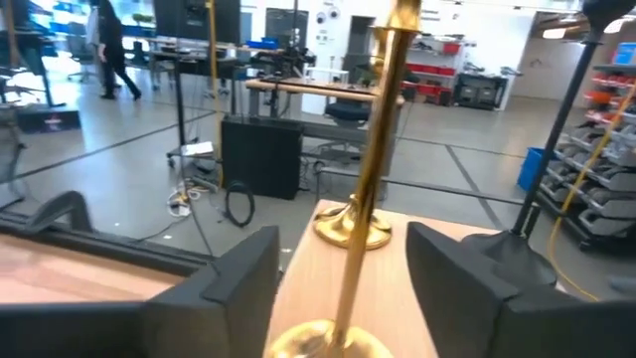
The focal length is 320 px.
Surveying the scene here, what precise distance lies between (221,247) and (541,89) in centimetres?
599.4

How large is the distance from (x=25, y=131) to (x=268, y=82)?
2.793m

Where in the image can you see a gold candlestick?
[347, 219]

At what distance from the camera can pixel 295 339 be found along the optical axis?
164 millimetres

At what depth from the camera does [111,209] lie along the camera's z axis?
216.5 cm

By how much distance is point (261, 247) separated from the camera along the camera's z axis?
8.3 centimetres

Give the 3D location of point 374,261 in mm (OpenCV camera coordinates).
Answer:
(44, 60, 242)

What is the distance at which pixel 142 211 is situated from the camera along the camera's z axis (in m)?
2.173

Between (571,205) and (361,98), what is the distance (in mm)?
1732

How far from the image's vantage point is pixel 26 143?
10.042 ft

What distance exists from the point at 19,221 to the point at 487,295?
1.956ft

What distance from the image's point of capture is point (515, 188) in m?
3.180

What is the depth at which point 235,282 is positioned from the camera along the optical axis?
0.210 feet

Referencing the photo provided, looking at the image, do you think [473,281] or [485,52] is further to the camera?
[485,52]

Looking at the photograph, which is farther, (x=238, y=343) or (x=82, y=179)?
(x=82, y=179)

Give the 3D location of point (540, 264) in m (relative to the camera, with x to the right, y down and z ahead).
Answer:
(0.166, 0.061, 0.236)

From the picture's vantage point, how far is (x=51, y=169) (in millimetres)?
2607

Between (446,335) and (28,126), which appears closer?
(446,335)
